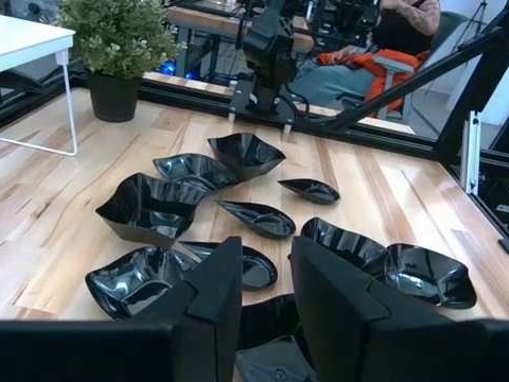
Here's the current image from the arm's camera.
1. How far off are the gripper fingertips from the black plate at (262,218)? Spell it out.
twenty-nine centimetres
